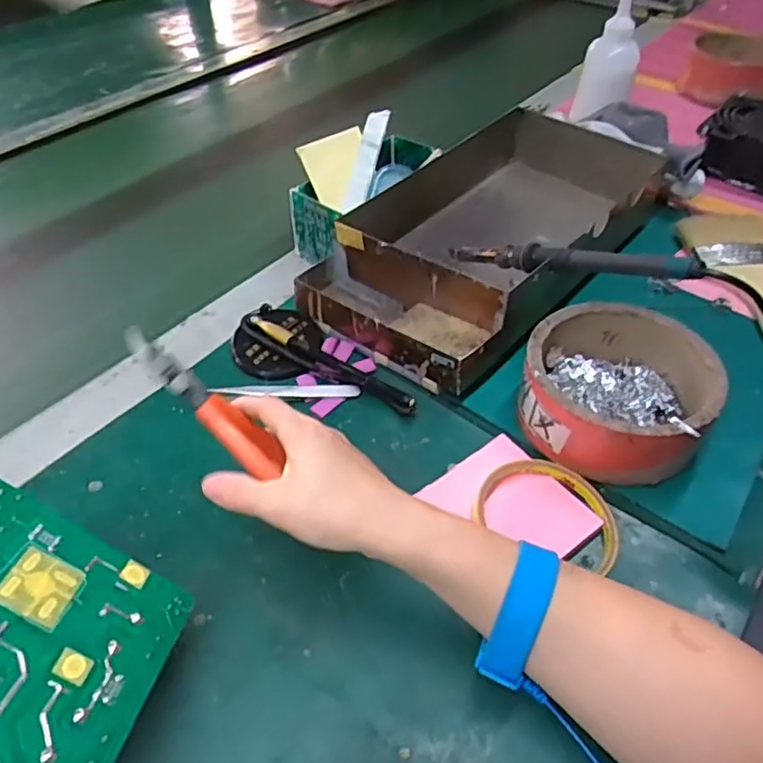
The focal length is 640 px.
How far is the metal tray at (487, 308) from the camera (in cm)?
55.5
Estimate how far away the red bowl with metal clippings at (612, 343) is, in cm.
42.8
